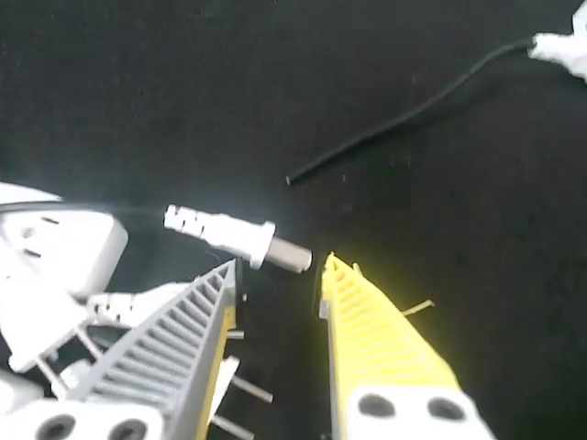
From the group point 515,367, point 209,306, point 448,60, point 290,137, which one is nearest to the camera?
point 209,306

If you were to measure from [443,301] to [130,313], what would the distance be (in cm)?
11.7

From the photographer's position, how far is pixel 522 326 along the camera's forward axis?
0.164 meters

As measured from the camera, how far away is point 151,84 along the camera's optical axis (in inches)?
7.63

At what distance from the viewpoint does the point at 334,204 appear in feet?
0.580

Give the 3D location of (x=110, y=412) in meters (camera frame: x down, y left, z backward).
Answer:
(0.033, 0.029, -0.070)

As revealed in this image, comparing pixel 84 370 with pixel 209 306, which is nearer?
pixel 209 306

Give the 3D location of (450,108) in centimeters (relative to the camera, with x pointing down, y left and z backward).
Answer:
(-5.0, -8.0, -19.8)

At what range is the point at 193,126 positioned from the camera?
18.7cm

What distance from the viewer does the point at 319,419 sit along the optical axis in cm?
14.6

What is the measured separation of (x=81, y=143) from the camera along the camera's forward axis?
180 millimetres

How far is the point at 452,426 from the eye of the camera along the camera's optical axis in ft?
0.238

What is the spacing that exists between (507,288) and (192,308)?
131mm

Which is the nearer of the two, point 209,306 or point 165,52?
point 209,306

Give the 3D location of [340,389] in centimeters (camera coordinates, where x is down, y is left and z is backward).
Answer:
(3.6, -1.2, -8.5)

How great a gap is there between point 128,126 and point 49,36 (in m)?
0.067

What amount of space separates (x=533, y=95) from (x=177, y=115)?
0.560ft

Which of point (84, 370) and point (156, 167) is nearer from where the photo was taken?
point (84, 370)

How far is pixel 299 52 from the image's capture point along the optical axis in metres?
0.206

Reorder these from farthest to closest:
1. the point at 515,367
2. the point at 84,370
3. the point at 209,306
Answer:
1. the point at 515,367
2. the point at 84,370
3. the point at 209,306

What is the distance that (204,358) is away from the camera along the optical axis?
0.093m

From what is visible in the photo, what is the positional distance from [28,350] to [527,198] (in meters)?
0.199

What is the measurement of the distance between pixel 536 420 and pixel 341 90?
156mm
